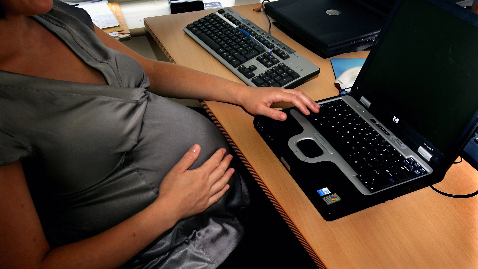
- the black computer keyboard at (250, 50) camera range (centimeters): 104
